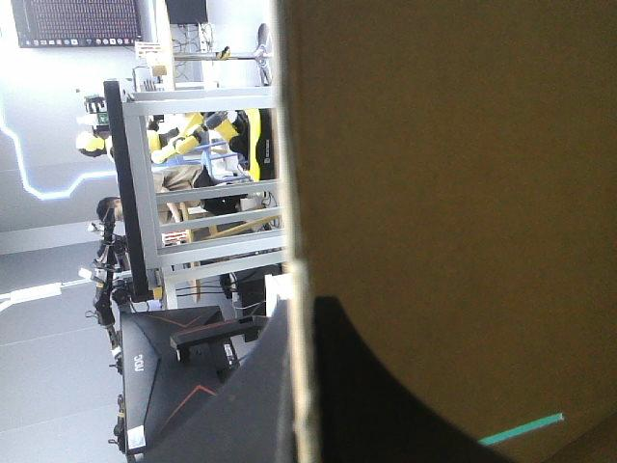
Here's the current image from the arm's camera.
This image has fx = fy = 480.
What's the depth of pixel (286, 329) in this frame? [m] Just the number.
0.098
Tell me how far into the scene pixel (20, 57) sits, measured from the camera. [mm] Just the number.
4268
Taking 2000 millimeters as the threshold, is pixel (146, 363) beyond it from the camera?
No.
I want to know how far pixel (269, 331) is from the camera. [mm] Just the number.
97
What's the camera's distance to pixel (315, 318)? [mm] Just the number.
103
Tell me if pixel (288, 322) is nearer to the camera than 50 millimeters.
No.
